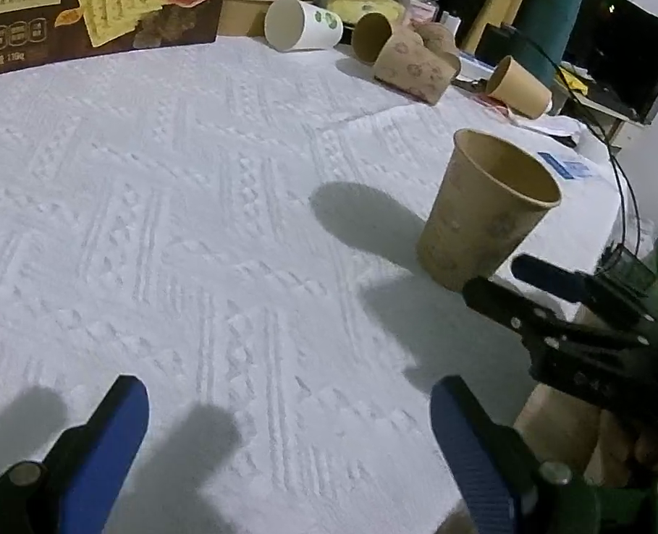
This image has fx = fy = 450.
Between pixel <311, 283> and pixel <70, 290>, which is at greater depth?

Pixel <311, 283>.

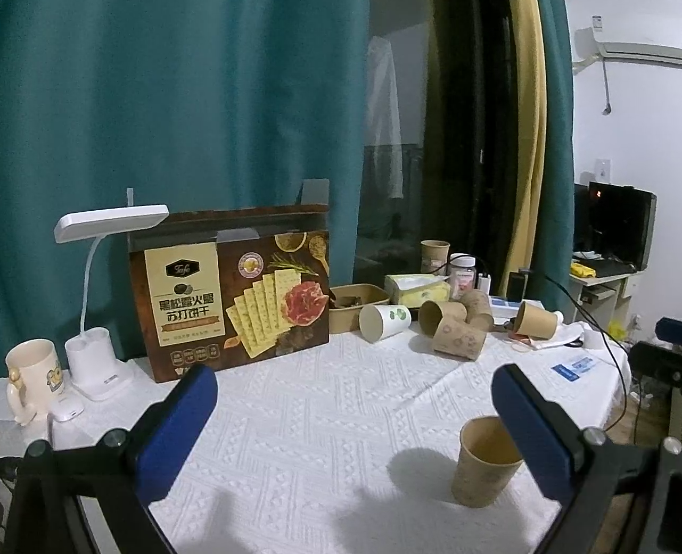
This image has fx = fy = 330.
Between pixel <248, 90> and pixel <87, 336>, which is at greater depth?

Pixel <248, 90>.

